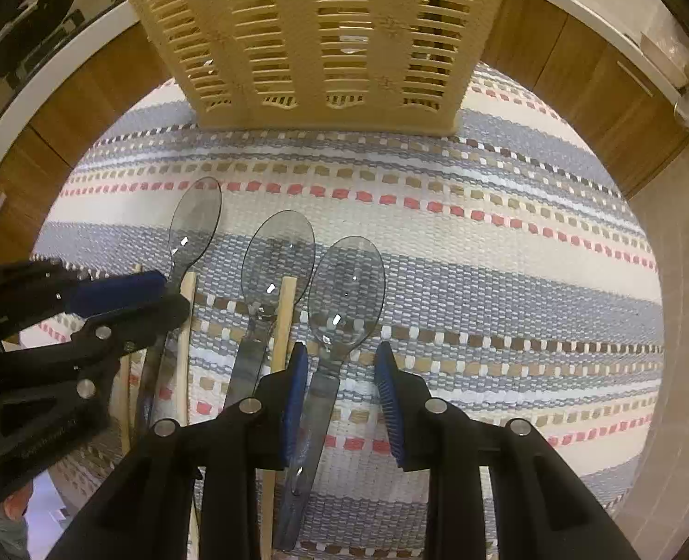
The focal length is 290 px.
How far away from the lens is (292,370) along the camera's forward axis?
10.1cm

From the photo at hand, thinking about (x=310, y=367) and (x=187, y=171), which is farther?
(x=187, y=171)

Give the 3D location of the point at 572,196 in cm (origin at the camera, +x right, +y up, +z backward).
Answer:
(16.6, 6.2, -15.3)

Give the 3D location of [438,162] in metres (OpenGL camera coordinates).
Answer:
(0.058, 0.072, -0.159)

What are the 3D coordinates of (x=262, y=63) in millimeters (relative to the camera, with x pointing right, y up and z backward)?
(-44, 118, -117)

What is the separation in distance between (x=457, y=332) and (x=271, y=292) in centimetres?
9.5

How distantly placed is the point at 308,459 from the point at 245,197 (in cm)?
14.6

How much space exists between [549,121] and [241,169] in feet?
0.830

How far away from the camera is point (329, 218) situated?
0.151 metres

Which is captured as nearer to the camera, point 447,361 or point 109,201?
point 447,361

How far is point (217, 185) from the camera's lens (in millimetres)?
160

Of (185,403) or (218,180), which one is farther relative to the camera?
(218,180)

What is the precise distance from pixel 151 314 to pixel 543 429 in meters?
0.210

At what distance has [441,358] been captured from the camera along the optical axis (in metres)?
0.130

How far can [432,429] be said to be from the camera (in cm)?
7.4

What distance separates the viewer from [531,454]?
55 mm

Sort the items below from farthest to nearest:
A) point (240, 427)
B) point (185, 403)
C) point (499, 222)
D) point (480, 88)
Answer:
1. point (480, 88)
2. point (499, 222)
3. point (185, 403)
4. point (240, 427)

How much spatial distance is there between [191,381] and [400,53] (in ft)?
0.659

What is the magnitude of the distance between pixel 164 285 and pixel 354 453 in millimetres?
128

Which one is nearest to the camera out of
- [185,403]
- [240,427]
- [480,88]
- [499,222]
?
[240,427]

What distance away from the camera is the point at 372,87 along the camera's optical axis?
0.133 m

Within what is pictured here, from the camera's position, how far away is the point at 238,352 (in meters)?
0.129

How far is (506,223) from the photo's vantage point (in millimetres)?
148
